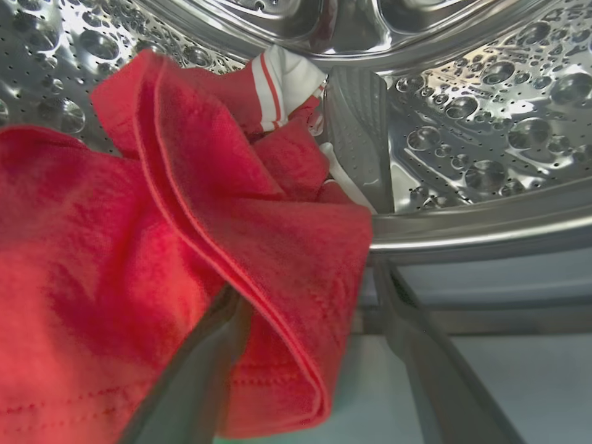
Question: From where this photo was taken, how far away is the spot at pixel column 466, row 25?
1) 435 millimetres
2) 277 millimetres
Answer: 2

Question: Does the spot at pixel column 468, row 27 lie beyond 500 millimetres of the camera?
1) No
2) Yes
Answer: 1

Question: Based on this photo, what's the distance between the spot at pixel column 466, row 25 and the spot at pixel column 389, row 63?
1) 76 millimetres
2) 44 millimetres
Answer: 1

Question: What's the camera depth reading for the spot at pixel column 307, row 32?
1) 195 millimetres
2) 819 millimetres
3) 315 millimetres
4) 508 millimetres
Answer: 3

Question: Depth of the spot at pixel column 389, row 63 from the viewer?
1) 205 millimetres
2) 92 millimetres
3) 137 millimetres
4) 307 millimetres
Answer: 4

Question: Could you estimate how far the spot at pixel column 449, row 21 is from the camera?
1) 281 millimetres
2) 145 millimetres
3) 75 millimetres
4) 545 millimetres
Answer: 1

